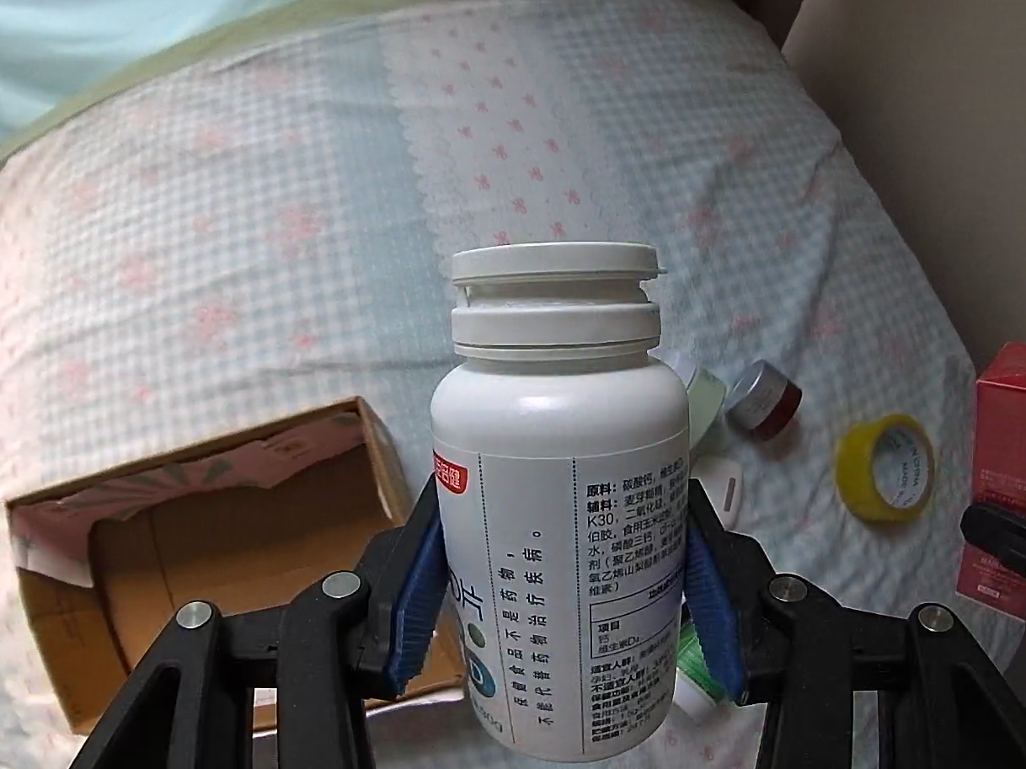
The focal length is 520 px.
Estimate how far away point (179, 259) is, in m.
0.360
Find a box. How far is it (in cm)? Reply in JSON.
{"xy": [229, 542], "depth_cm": 30.8}
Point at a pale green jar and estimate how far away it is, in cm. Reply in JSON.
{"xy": [704, 403], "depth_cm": 34.4}
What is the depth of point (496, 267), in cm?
7.8
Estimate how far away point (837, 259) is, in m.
0.475
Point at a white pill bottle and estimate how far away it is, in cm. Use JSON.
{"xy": [558, 483], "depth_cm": 7.5}
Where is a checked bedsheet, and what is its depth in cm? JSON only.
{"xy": [229, 263], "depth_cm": 36.9}
